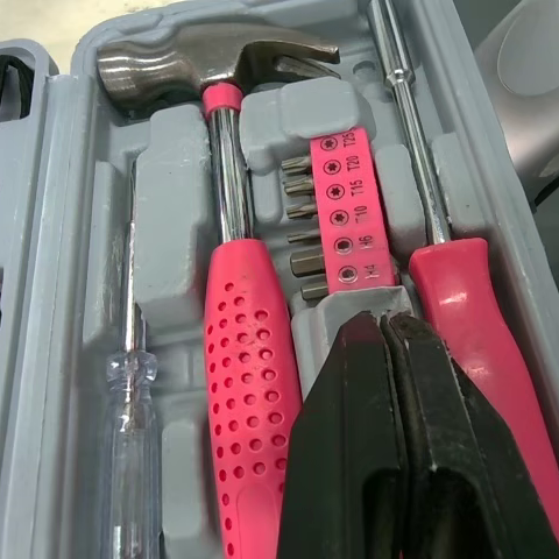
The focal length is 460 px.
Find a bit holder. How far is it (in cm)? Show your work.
Pixel: (339, 210)
Edges: (318, 217), (381, 205)
Size in pixels = sqrt((381 - 318)^2 + (217 - 205)^2) = 64 px
Actual size: about 1.6 cm
Depth = focal length * actual size / size in pixels = 460 * 1.6 / 64 = 11.5 cm
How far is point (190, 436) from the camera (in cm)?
10.8
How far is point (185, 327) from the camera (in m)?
0.118
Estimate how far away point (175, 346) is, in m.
0.117
